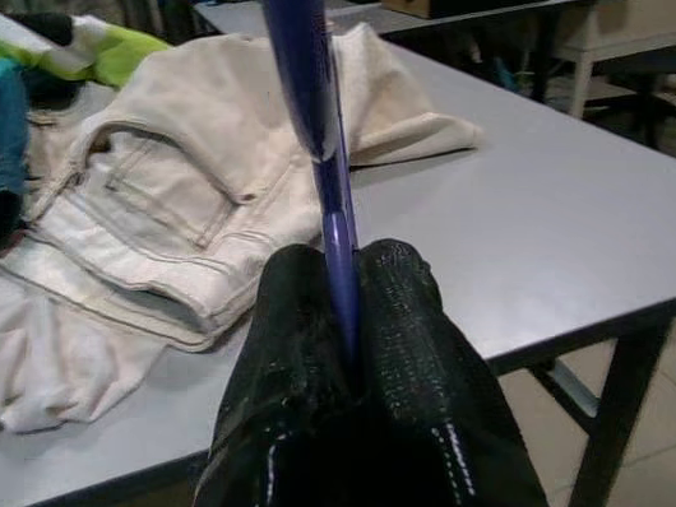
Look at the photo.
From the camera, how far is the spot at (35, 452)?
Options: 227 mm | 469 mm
227 mm
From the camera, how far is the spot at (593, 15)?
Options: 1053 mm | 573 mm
1053 mm
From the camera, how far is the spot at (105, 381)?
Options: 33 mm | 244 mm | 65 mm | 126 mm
244 mm
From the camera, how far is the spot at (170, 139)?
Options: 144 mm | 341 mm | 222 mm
341 mm
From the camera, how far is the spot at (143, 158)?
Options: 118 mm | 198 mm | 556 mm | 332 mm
332 mm
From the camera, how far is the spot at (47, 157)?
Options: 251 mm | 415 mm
415 mm
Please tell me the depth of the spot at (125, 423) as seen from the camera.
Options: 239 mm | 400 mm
239 mm
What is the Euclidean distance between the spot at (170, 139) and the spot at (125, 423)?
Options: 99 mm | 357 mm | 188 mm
188 mm
